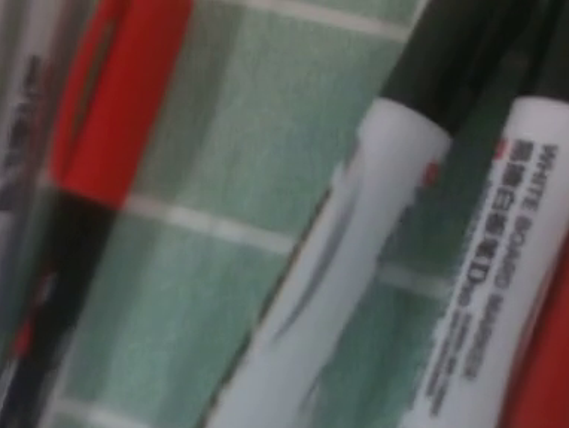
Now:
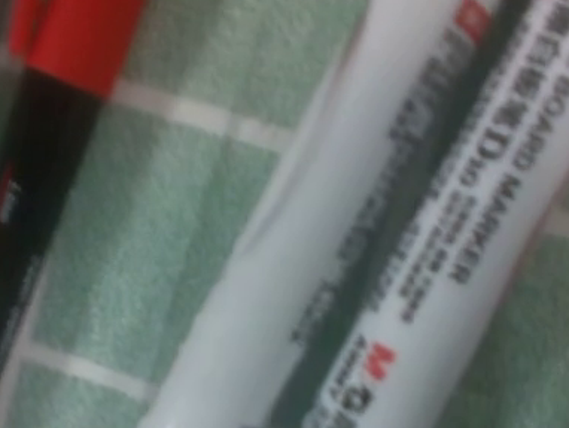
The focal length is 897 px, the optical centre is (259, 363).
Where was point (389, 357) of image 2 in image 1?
moved
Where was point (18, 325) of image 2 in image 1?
[52, 383]
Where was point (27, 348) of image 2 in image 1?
[59, 402]
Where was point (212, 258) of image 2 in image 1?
[201, 327]
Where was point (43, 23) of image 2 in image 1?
[71, 156]
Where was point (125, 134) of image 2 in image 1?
[135, 236]
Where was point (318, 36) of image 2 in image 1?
[276, 158]
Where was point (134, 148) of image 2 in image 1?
[141, 245]
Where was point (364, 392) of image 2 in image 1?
moved
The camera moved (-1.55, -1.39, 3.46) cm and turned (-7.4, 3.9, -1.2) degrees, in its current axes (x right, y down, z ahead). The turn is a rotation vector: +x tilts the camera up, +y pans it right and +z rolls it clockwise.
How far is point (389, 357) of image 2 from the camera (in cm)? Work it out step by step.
Same point in image 1: it moved, so can't triangulate
Depth by eye: about 11.3 cm
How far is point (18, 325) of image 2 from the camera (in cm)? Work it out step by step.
Same point in image 1: (52, 383)
Lens distortion: small
Corrected for the turn = (52, 383) rotated by (7.4, -3.9, 1.2) degrees = (-14, 261)
Parallax in y = 261 - 325 = -64 px
Pixels from centre = 261 - 363 = -102 px
Depth = (focal length * move down - pixels from centre * move ahead) / parallax = (897 * (-1.39) - (-102) * 3.46) / (-64) = (-1246.83 - (-352.92)) / (-64) = -893.91 / (-64) = 14.0 cm
